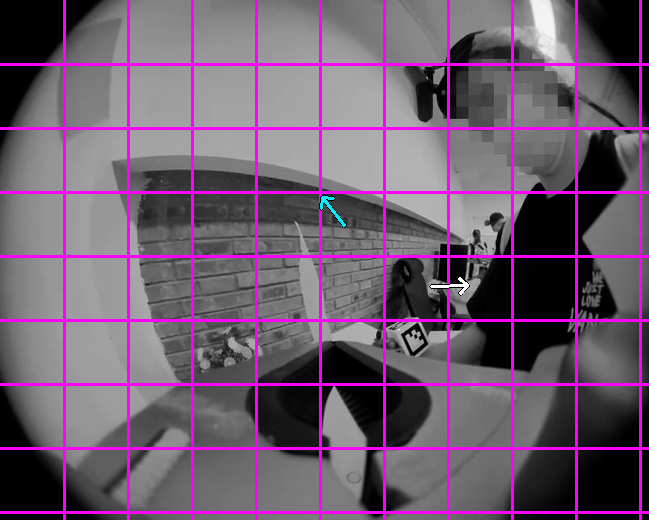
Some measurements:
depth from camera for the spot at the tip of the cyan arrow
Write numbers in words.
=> sixty-four centimetres
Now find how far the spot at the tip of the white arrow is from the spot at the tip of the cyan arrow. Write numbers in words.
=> one hundred ninety-eight centimetres
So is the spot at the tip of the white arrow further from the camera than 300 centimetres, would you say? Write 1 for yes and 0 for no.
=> 0
